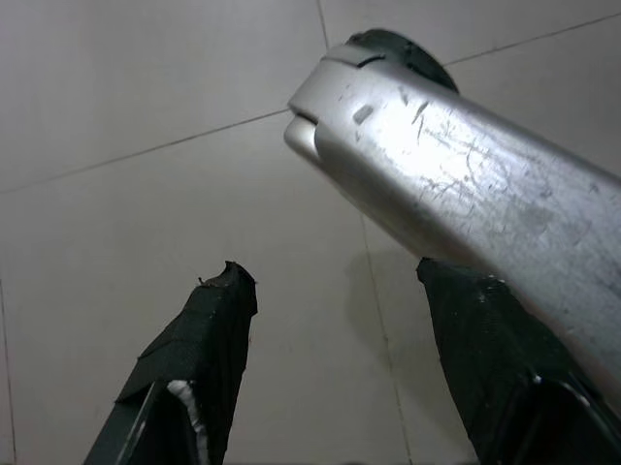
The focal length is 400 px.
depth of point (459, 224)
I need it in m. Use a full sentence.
Along the camera's viewing axis, point (459, 224) is 0.12 m out.
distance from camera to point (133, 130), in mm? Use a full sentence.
Point (133, 130) has a depth from the camera of 550 mm.
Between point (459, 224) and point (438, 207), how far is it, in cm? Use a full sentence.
From point (438, 207) to point (459, 224) it is 1 cm.
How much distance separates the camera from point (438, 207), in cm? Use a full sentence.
Along the camera's viewing axis, point (438, 207) is 13 cm out.
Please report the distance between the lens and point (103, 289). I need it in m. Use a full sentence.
Point (103, 289) sits 0.53 m from the camera.
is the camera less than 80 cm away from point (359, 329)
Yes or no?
Yes
